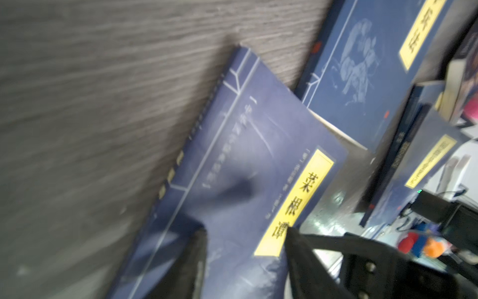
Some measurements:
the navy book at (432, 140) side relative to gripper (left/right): Right.
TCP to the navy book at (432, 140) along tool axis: 168 millimetres.
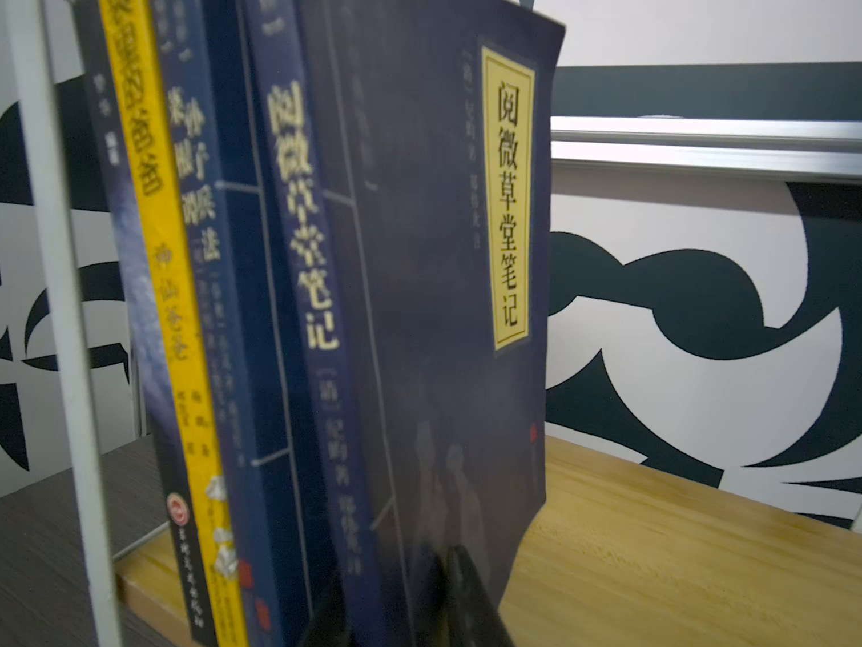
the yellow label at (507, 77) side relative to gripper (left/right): Right.
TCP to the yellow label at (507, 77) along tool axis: 82 millimetres.
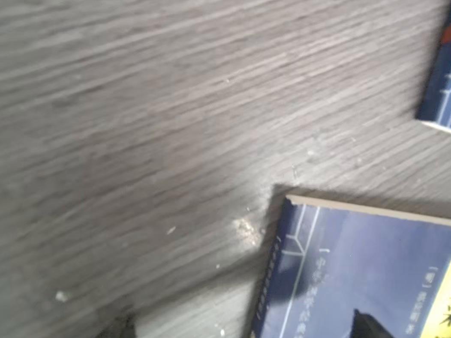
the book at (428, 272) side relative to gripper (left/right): Right.
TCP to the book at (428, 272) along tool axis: 29 millimetres.
